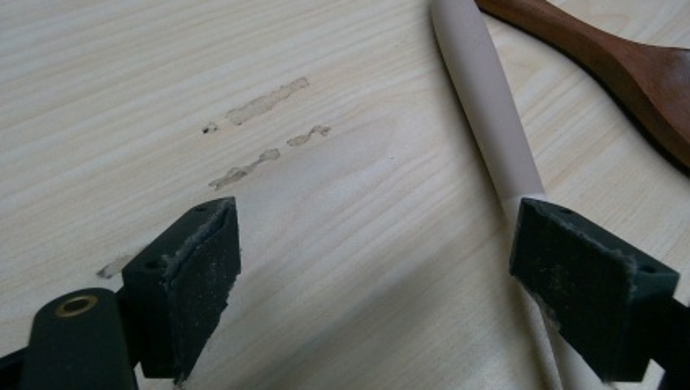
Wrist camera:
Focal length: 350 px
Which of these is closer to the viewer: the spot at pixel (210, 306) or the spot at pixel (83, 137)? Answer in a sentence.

Of the spot at pixel (210, 306) and the spot at pixel (83, 137), the lower depth value goes to the spot at pixel (210, 306).

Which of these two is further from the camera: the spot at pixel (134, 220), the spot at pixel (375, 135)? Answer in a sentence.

Comparing the spot at pixel (375, 135) and the spot at pixel (134, 220), the more distant object is the spot at pixel (375, 135).

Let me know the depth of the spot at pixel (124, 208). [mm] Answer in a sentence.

In camera coordinates, the spot at pixel (124, 208) has a depth of 125mm.

